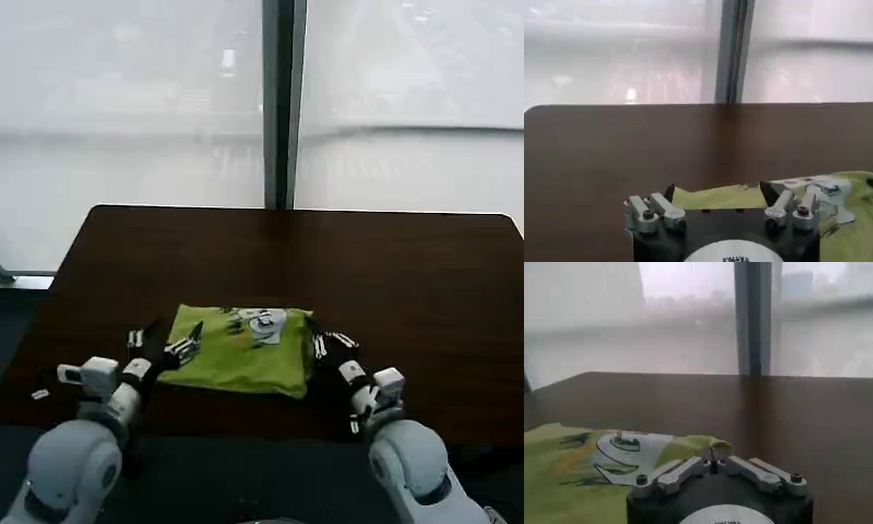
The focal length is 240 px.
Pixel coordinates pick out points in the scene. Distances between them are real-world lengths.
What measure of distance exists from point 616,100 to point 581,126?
10.46 inches

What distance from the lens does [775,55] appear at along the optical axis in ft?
2.510

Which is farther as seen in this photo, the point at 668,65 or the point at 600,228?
the point at 668,65

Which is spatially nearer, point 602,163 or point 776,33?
point 602,163

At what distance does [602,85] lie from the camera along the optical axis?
73.3 centimetres

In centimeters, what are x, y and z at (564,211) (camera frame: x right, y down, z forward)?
(-17.6, 10.5, 31.4)

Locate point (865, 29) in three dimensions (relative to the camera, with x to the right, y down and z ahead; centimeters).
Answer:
(55.2, -33.4, 74.8)

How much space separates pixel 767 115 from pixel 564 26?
588 millimetres

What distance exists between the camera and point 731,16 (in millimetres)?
697

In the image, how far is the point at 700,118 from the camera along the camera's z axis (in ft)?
1.775

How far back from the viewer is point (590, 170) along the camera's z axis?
1.256ft

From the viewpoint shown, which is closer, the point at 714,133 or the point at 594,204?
the point at 594,204

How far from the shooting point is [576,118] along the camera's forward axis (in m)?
0.538

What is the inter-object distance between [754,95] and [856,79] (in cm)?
38.0

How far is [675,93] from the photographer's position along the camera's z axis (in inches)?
30.88

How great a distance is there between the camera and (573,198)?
0.331 m

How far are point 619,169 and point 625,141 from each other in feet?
0.278

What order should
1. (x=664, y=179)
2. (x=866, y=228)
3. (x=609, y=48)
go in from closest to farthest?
(x=866, y=228) < (x=664, y=179) < (x=609, y=48)

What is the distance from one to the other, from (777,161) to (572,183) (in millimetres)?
332

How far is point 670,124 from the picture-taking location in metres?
0.517

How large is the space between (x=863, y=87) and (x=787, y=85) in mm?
295

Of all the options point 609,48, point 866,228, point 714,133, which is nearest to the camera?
point 866,228

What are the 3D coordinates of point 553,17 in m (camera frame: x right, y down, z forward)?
(-0.383, -0.298, 0.631)
